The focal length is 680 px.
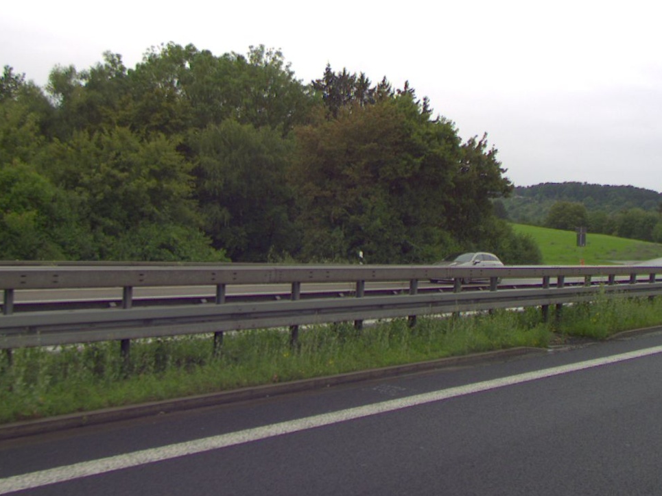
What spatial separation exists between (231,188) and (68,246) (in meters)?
20.2

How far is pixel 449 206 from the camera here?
44597mm

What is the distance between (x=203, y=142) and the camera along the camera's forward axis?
44.1 meters

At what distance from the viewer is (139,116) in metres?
46.6

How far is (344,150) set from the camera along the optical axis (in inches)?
1632

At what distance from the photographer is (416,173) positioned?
39487 millimetres

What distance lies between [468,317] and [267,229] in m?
37.4

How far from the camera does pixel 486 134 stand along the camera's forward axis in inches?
1784

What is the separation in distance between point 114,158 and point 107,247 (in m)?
3.77

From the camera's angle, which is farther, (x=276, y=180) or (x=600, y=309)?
(x=276, y=180)

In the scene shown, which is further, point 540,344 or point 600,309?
point 600,309

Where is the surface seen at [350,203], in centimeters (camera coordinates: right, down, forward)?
(96, -223, 3612)

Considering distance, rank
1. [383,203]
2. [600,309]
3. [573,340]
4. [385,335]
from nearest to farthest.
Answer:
[385,335], [573,340], [600,309], [383,203]

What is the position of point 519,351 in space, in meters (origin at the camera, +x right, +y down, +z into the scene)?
(3.06, 1.64, 11.54)

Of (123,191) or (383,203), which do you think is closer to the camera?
(123,191)

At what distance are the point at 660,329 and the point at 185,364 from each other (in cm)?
1229

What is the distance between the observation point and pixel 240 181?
43.5 meters

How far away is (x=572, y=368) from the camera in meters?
9.71

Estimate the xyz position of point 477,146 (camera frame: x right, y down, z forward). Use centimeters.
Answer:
(924, -626, 4486)

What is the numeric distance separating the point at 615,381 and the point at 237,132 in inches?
1418

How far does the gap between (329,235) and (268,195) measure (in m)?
11.4

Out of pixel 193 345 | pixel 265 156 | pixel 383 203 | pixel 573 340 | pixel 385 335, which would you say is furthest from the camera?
pixel 265 156

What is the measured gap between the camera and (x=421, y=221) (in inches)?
1533
